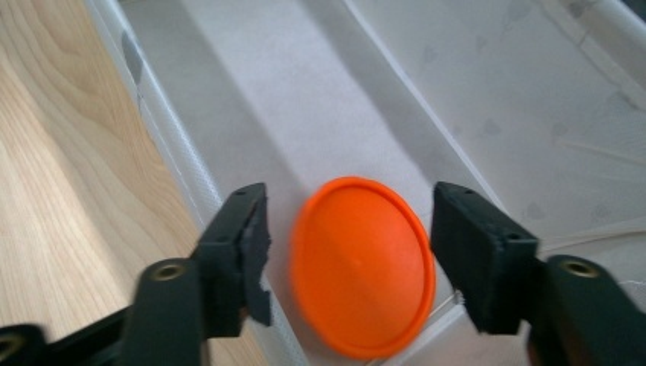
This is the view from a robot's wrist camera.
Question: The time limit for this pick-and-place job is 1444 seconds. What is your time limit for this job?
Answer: 1444 seconds

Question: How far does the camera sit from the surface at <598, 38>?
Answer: From the lens, the surface at <598, 38> is about 22.5 cm away.

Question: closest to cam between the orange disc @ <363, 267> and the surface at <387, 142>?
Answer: For the orange disc @ <363, 267> versus the surface at <387, 142>, closer to the camera is the orange disc @ <363, 267>.

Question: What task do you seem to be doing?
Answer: I seem to be picking up or placing a round orange object at a pale fabric-like container.

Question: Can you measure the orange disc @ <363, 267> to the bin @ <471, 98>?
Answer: Measured in 3D, the distance from the orange disc @ <363, 267> to the bin @ <471, 98> is 20.4 cm.

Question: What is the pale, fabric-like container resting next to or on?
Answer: It is on a light wood-grain surface.

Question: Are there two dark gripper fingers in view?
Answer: Yes, two dark fingers are visible.

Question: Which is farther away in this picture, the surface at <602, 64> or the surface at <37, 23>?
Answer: From the camera's viewpoint, the farther of the surface at <602, 64> and the surface at <37, 23> is the surface at <37, 23>.

